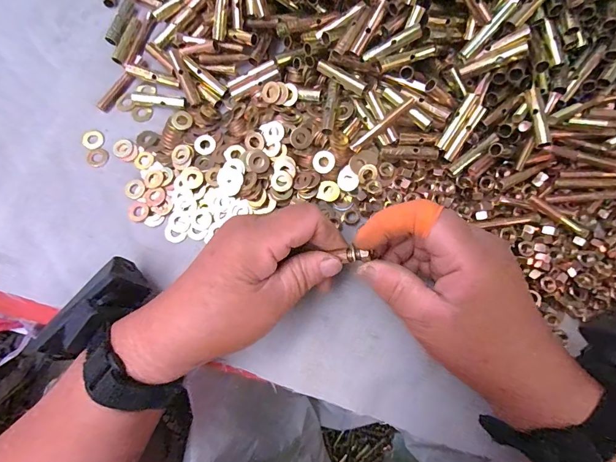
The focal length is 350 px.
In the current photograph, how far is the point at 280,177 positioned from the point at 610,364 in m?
0.229

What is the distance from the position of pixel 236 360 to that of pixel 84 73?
0.272 metres

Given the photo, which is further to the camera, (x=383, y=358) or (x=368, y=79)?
(x=368, y=79)

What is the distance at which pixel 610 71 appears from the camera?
242mm

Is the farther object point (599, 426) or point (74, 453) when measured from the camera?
point (74, 453)

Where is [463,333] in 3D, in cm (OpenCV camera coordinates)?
(7.9, 5.2, 17.8)

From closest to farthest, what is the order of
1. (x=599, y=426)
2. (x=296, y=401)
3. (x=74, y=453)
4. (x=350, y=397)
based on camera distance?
1. (x=599, y=426)
2. (x=74, y=453)
3. (x=350, y=397)
4. (x=296, y=401)

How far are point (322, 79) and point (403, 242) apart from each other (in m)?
0.149

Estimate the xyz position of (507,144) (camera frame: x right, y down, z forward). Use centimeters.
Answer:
(14.8, -6.4, 25.8)

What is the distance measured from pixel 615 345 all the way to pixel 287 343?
0.615 feet

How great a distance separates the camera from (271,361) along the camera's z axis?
24.9cm

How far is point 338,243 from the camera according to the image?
0.225m

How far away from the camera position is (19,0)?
31.3 cm

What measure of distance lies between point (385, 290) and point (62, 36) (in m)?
0.343

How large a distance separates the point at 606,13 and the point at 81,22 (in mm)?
413

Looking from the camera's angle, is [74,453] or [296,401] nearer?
[74,453]

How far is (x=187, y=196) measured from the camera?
0.279 metres

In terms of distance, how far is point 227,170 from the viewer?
0.916 feet

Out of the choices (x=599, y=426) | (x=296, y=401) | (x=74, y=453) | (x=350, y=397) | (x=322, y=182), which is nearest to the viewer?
(x=599, y=426)

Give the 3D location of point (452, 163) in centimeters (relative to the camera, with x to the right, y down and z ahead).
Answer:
(11.0, -5.1, 26.6)

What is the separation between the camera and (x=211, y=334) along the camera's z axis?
18.9 centimetres

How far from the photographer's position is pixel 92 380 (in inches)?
7.80

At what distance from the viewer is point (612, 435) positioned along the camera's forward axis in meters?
0.168
